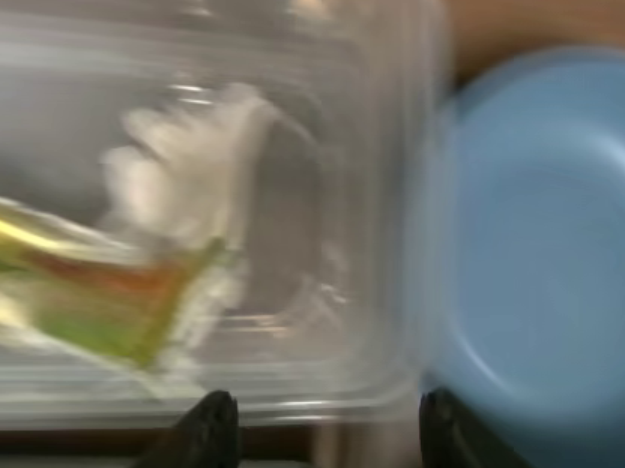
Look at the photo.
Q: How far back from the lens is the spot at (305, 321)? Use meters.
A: 0.222 m
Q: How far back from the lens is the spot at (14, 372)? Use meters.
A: 0.204 m
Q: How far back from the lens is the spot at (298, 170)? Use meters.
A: 0.233 m
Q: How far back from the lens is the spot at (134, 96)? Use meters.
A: 0.223 m
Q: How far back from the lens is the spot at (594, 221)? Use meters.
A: 0.255 m
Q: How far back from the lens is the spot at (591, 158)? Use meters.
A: 0.256 m
